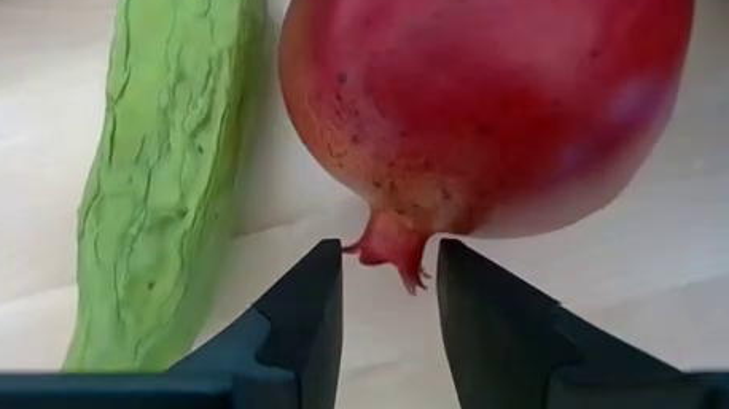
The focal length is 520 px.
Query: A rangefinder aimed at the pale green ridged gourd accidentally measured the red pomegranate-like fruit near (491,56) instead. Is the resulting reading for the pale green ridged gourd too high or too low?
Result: too low
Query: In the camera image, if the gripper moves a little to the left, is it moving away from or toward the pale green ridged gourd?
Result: toward
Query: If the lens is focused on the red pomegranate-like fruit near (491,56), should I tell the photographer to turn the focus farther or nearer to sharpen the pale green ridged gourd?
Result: farther
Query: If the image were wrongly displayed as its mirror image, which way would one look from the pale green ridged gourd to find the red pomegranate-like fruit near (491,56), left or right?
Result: left
